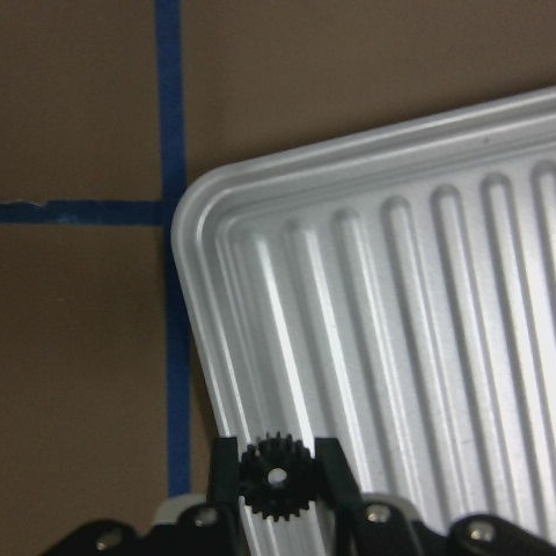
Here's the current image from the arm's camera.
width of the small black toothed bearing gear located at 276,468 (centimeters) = 2
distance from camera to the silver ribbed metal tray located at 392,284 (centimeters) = 23
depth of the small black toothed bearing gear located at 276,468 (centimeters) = 14
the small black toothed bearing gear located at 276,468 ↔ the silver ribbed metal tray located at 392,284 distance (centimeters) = 11
